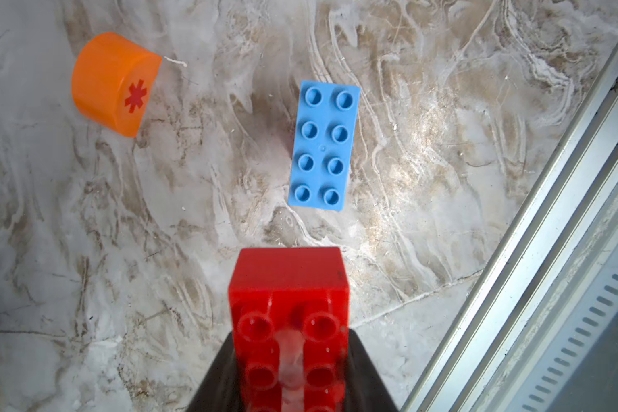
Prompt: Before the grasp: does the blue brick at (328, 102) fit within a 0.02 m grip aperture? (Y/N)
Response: N

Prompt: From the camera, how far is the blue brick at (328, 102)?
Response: ~0.143 m

